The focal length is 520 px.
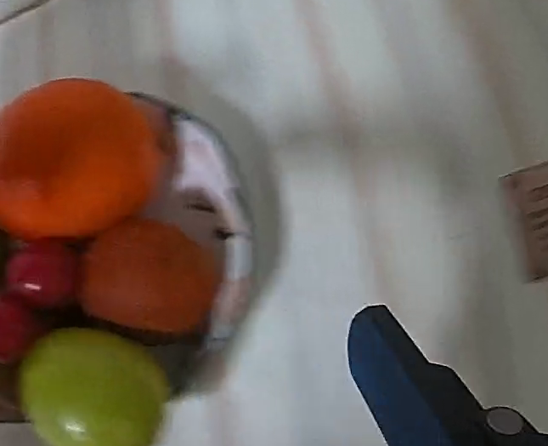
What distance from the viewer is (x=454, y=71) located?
0.234 m

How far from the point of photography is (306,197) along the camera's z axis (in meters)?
0.240

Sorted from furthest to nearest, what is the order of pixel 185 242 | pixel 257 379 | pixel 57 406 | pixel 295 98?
pixel 295 98 > pixel 257 379 > pixel 185 242 > pixel 57 406

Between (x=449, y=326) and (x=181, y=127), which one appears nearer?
(x=449, y=326)

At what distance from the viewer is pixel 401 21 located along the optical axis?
9.67 inches

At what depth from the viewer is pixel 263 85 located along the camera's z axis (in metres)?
0.257

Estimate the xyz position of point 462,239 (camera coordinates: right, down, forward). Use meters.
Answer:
(0.083, 0.009, 0.220)

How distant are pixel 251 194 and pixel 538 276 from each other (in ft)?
0.454

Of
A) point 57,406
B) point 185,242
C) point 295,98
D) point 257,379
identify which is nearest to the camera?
point 57,406

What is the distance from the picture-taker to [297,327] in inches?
9.04

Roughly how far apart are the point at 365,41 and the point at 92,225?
157mm

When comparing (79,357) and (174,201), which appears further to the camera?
(174,201)

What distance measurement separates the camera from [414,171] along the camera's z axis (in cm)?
23.1

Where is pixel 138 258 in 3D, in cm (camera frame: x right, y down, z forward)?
(-5.0, 1.4, 19.2)

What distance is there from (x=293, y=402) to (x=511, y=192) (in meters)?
0.131

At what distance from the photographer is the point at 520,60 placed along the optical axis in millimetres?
227

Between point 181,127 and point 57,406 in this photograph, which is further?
point 181,127

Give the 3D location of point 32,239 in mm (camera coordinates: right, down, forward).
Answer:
(-99, 8, 201)

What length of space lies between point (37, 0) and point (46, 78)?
0.232 feet

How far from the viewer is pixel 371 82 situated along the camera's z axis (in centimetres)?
24.4

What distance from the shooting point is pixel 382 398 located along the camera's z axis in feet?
0.322

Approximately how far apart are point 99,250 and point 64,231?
20 mm

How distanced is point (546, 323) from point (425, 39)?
14.3 centimetres
